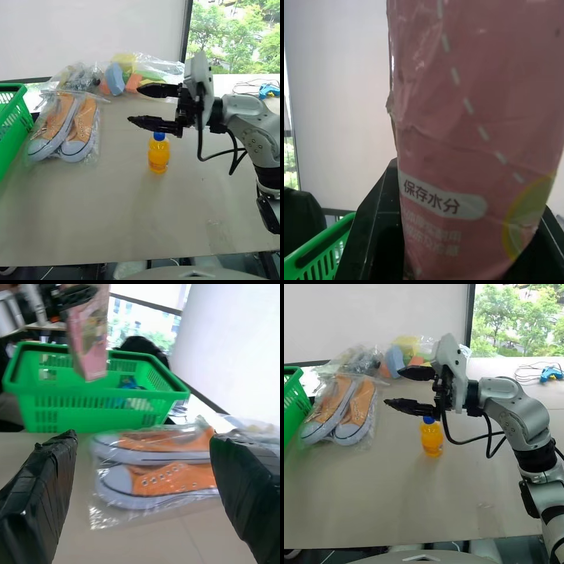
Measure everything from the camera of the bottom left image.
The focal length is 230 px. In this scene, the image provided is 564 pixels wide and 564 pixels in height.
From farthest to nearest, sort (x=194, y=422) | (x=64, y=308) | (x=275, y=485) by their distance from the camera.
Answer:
1. (x=194, y=422)
2. (x=64, y=308)
3. (x=275, y=485)

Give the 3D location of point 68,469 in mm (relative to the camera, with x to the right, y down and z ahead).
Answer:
(-27, 17, 84)

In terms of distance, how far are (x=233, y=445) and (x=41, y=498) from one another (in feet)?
0.214

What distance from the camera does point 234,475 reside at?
0.267ft

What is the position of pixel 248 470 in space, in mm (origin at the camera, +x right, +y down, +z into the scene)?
(33, 15, 74)

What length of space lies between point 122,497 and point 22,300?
31.1 cm

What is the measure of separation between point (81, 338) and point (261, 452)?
0.369 m

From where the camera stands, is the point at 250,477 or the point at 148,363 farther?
the point at 148,363

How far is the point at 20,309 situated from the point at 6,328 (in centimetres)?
3.3

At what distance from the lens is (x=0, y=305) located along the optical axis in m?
0.294

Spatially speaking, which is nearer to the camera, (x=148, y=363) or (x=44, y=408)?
(x=44, y=408)

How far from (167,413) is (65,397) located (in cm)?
23.3

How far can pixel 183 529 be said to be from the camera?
1.128 feet

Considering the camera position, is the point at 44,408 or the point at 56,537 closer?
the point at 56,537

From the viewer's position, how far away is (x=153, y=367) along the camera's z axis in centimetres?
66.8

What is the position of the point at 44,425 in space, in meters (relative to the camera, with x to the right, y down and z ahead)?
(-0.195, 0.003, 0.455)

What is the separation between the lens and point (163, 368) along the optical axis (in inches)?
24.56

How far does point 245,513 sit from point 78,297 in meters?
0.355

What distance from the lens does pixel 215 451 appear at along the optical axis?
9.7 centimetres

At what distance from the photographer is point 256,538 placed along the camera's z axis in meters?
0.072

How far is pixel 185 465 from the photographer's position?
0.381 meters

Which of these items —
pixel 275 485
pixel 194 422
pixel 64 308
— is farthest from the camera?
pixel 194 422

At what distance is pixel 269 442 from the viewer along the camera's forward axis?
536mm
